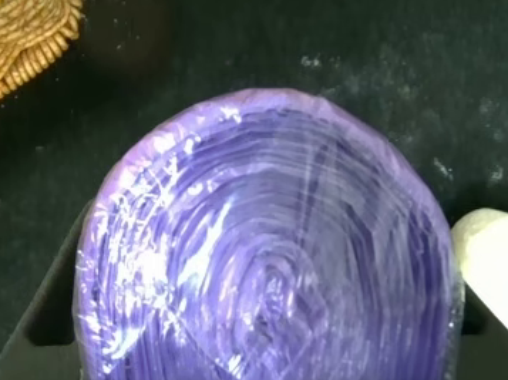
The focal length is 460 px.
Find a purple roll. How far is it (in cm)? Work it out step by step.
Location: (268, 302)
Edges: (77, 276), (457, 276)
Apparent size = 457 − 77 = 380 px
Actual size ≈ 5.8 cm
Depth = focal length × actual size / apparent size = 460 × 5.8 / 380 = 7.0 cm
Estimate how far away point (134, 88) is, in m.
0.17
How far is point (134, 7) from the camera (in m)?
0.17
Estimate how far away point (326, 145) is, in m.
0.07
